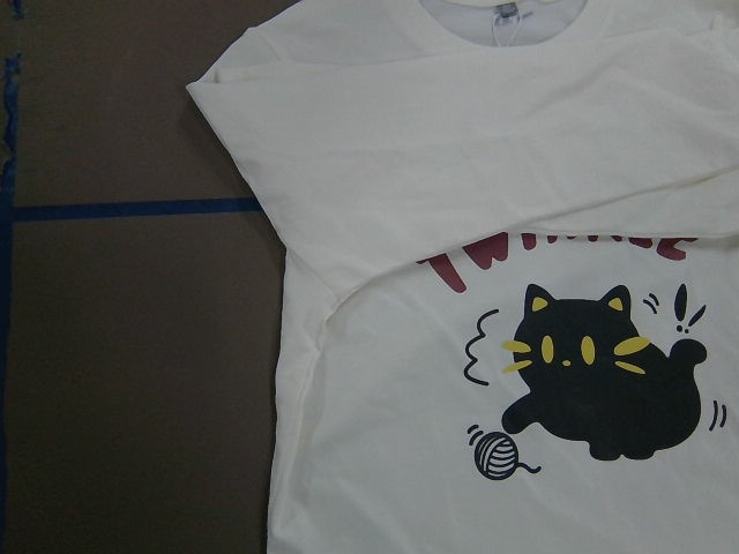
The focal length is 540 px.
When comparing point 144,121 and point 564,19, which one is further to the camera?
point 564,19

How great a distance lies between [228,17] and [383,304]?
242 mm

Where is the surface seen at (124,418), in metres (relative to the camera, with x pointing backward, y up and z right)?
(-0.337, -0.088, -0.154)

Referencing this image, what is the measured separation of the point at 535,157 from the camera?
0.40 meters

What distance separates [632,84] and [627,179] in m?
0.08

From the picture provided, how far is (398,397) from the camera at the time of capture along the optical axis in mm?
357

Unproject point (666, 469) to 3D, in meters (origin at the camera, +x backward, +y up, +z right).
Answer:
(-0.375, -0.134, 0.209)

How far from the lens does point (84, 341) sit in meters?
0.34

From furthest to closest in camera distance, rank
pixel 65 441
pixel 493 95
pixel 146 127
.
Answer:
pixel 493 95 > pixel 146 127 > pixel 65 441

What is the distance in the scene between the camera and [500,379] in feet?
1.22

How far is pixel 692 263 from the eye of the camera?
0.40 metres

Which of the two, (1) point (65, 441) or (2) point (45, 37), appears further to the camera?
(2) point (45, 37)

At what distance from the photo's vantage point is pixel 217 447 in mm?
341

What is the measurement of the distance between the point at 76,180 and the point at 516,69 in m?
0.33

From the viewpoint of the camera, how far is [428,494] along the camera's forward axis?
352mm

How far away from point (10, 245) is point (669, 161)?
1.549 feet

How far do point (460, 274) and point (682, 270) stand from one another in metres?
0.17

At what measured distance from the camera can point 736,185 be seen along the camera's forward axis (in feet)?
1.35

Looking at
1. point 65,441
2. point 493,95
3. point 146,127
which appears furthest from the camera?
point 493,95

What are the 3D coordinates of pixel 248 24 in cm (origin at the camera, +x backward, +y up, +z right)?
(-39.8, 19.0, -9.0)

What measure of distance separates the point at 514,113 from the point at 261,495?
32.3cm

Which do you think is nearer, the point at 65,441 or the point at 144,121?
the point at 65,441

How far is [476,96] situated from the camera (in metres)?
0.41
